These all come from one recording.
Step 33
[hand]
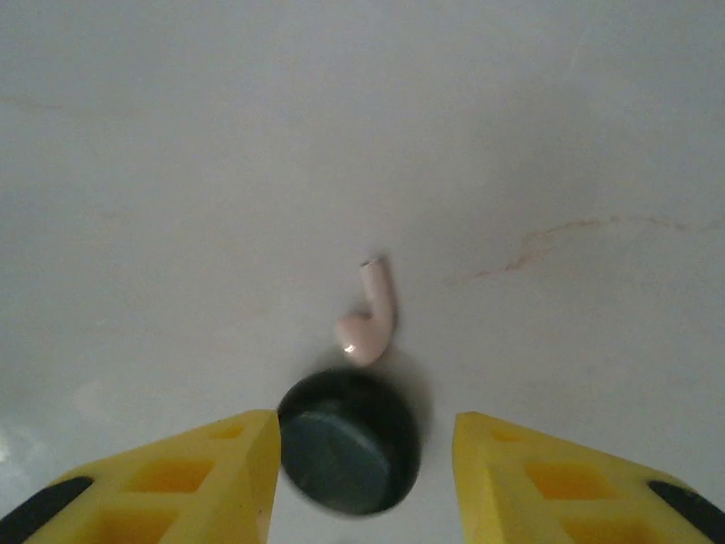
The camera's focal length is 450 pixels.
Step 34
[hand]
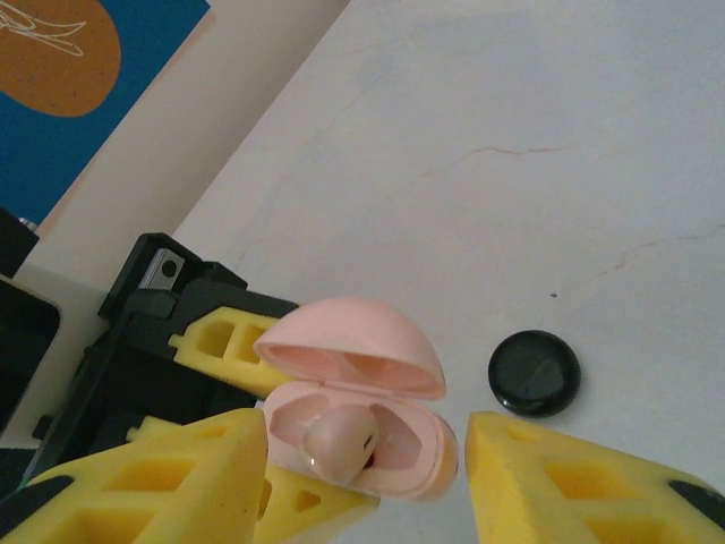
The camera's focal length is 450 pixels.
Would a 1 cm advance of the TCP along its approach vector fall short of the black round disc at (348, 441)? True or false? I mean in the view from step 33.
true
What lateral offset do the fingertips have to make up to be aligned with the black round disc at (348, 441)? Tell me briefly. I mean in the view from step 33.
Roughly 0.5 cm left for the black round disc at (348, 441).
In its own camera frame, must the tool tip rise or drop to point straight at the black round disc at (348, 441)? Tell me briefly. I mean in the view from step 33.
Head down to aim at the black round disc at (348, 441).
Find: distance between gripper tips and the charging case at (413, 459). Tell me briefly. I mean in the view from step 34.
About 1.1 cm straight-line.
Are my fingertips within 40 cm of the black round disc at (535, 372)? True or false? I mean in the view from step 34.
true
